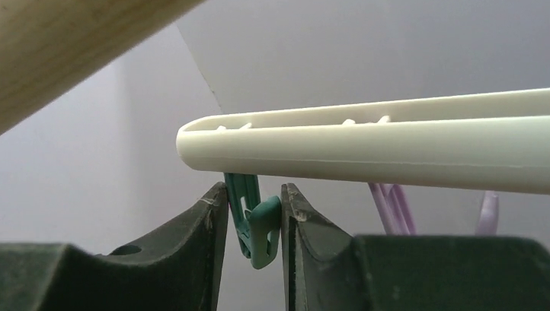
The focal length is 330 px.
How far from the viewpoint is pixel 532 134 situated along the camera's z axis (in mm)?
68

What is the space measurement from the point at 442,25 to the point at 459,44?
0.027 metres

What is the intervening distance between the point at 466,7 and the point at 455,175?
33.7 centimetres

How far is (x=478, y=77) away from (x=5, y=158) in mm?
612

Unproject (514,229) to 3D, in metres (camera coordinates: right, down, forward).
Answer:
(0.300, 0.093, 0.415)

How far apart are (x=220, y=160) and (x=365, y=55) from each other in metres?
0.368

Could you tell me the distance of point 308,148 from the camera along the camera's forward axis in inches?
3.74

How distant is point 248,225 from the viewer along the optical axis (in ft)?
0.443

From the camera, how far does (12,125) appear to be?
8.3 centimetres

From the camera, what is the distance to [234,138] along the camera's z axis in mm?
109

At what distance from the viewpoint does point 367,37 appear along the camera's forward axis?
41.5 cm

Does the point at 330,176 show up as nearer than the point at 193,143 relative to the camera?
Yes

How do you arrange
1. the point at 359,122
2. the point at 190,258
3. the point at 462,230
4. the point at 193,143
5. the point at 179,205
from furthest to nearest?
1. the point at 179,205
2. the point at 462,230
3. the point at 193,143
4. the point at 359,122
5. the point at 190,258

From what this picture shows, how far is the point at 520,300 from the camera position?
0.030m

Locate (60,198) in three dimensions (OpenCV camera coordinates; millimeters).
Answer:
(-323, 65, 490)

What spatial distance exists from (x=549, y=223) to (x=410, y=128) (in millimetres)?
425

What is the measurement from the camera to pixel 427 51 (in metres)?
0.378

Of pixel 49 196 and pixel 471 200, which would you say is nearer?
pixel 471 200

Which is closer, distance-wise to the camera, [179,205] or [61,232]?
[61,232]

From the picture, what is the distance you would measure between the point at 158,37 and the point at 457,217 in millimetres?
572

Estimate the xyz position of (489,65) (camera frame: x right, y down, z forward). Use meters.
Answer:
(0.225, -0.095, 0.345)

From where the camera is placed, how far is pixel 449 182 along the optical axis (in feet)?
0.258

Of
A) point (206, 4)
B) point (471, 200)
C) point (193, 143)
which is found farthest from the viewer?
point (206, 4)
